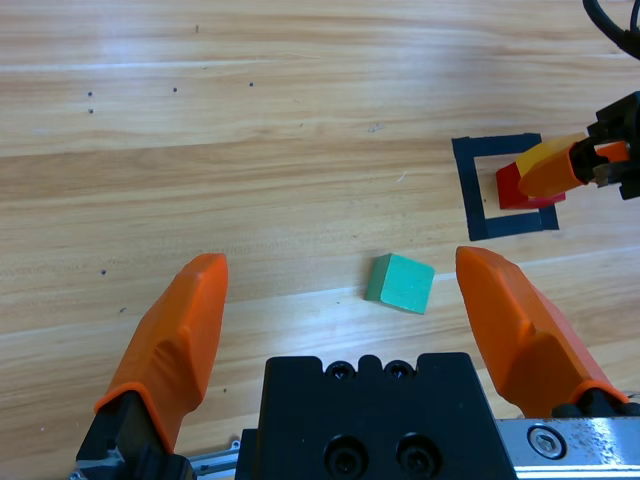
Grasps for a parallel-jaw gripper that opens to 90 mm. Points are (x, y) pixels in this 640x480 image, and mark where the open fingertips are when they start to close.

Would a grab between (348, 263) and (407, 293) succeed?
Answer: No

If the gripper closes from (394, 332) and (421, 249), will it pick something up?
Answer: Yes

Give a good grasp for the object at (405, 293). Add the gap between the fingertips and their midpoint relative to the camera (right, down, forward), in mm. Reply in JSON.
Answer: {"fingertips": [[349, 265], [436, 309]], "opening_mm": 88, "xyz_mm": [66, 39, 345]}

